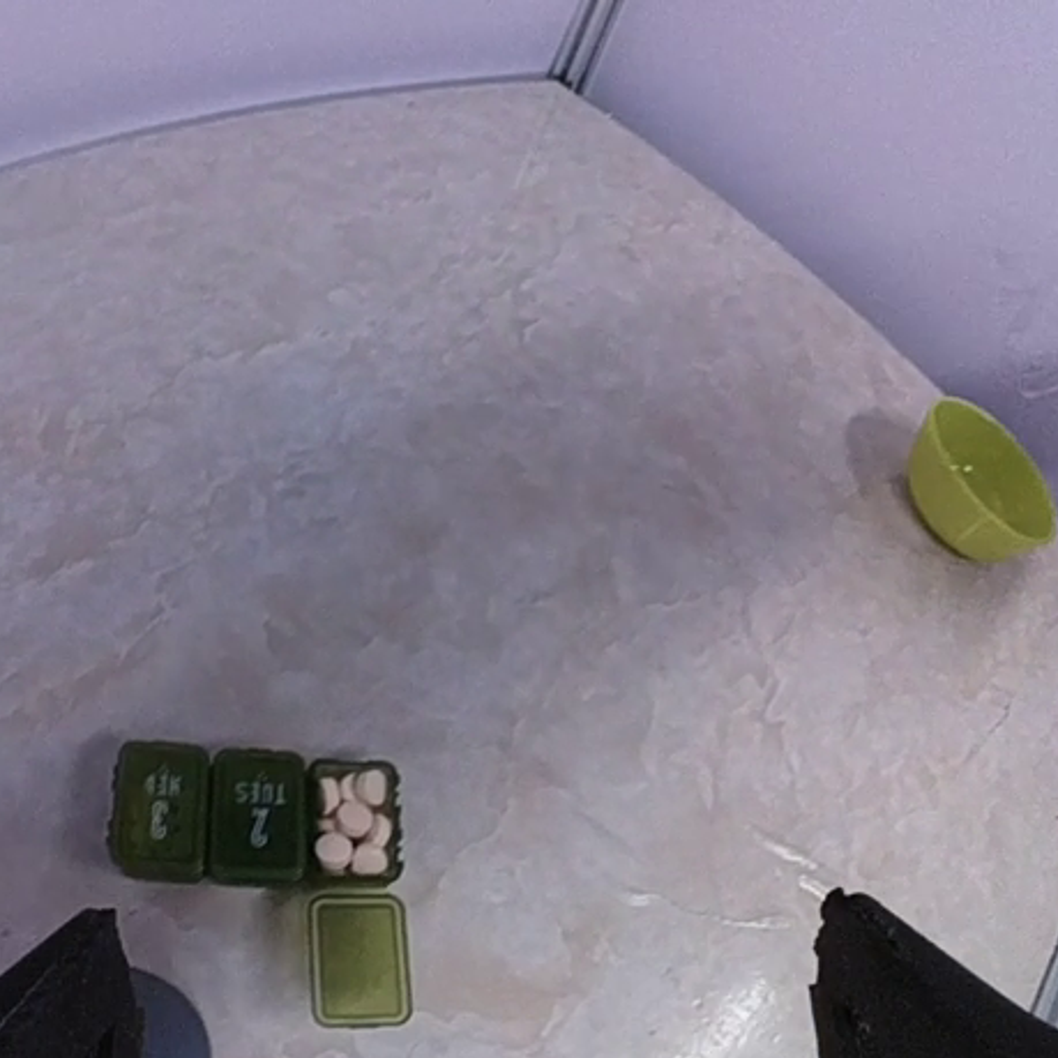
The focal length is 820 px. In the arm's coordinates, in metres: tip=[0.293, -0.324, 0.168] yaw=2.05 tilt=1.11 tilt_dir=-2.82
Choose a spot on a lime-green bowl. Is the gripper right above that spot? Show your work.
Lime-green bowl: pixel (976, 512)
Spot straight below the gripper: (332, 1018)
Error right in the picture ~ 0.337 m
Error up in the picture ~ 0.235 m
Picture right, in the arm's axes = (cos(yaw), sin(yaw)) = (cos(2.05), sin(2.05)) = (-0.461, 0.887)
Picture up, in the arm's axes = (-sin(yaw), cos(yaw)) = (-0.887, -0.461)
Move = error right * picture right + error up * picture up = 0.337 * (-0.461, 0.887) + 0.235 * (-0.887, -0.461) = (-0.364, 0.191) m
Goal = tip + move = (0.293, -0.324) + (-0.364, 0.191) = (-0.071, -0.133) m
Length of the move = sqrt((-0.364)**2 + 0.191**2) = 0.411 m
Lined up (within 0.02 m)? 0.411 >= 0.02, so no
